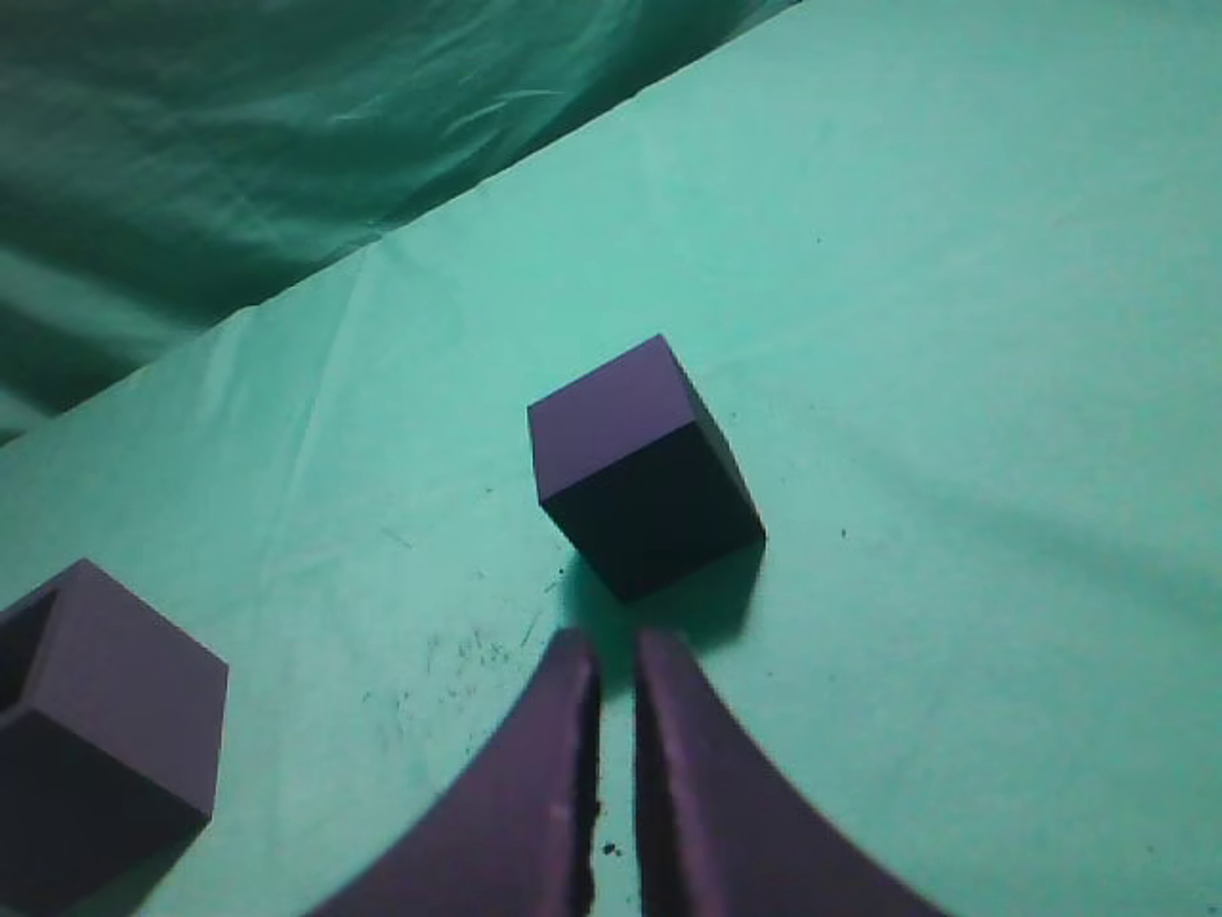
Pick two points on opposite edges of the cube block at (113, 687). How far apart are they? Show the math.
Actual size ≈ 10.5 cm
Endpoints: (113, 579), (113, 877)
Apparent size = 877 − 579 = 298 px
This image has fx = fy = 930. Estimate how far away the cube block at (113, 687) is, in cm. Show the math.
Depth = focal length × actual size / apparent size = 930 × 10.5 / 298 = 32.8 cm
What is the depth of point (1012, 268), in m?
0.327
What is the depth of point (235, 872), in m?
0.313
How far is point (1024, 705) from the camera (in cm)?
21.9
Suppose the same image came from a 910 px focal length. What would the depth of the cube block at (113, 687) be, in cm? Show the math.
Depth = focal length × actual size / apparent size = 910 × 10.5 / 298 = 32.1 cm
